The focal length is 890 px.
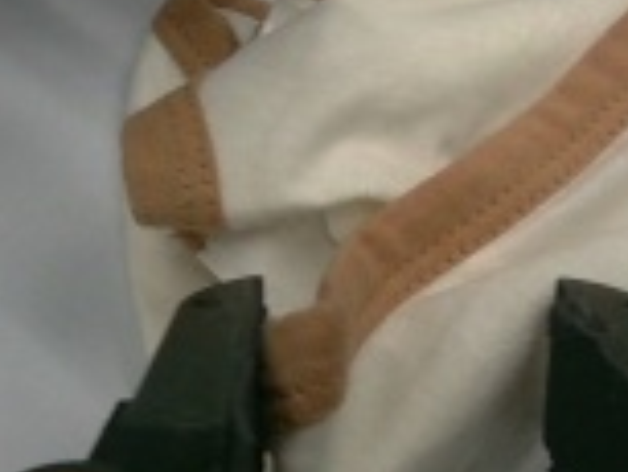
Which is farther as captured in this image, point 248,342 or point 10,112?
point 10,112

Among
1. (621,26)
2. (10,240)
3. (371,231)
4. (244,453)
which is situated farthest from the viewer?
(10,240)

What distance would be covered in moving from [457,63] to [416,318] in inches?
1.33

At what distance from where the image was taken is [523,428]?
0.319 ft

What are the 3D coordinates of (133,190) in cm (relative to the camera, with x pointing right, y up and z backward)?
(-2.1, 0.5, -10.3)

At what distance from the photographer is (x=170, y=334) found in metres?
0.09

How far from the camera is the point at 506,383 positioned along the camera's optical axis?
0.09 metres

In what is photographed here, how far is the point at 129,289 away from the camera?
14.6 centimetres

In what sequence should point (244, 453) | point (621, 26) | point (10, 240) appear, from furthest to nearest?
point (10, 240), point (621, 26), point (244, 453)

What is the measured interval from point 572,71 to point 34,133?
96 millimetres

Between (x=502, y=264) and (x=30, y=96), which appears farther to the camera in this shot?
(x=30, y=96)

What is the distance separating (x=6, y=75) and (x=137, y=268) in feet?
0.19

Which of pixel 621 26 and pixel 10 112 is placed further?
pixel 10 112

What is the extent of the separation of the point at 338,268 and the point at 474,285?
0.049 ft

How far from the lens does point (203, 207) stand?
0.334 feet

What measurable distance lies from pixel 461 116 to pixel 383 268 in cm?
2.6

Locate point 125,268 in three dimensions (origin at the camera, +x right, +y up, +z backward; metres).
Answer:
(-0.031, -0.006, -0.148)

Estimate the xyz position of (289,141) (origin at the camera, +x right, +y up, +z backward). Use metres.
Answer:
(-0.003, 0.011, -0.103)

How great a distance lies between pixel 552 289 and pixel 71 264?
84 mm

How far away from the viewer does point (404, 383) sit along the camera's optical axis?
0.09 meters

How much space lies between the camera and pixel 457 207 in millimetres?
100

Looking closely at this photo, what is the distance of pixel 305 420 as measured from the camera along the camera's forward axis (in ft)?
0.30

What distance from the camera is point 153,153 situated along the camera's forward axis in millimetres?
103
